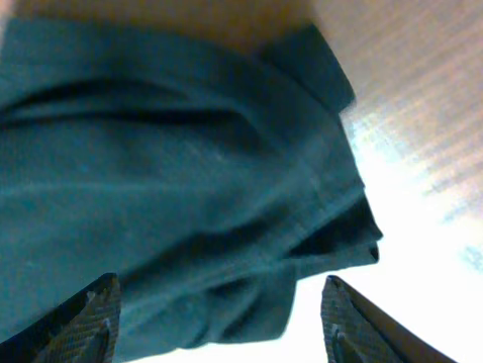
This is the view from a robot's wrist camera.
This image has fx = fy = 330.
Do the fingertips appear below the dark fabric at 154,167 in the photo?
yes
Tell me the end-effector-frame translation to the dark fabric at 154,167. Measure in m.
0.026 m left, then 0.024 m up, then 0.043 m forward
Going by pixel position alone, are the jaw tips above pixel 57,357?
yes
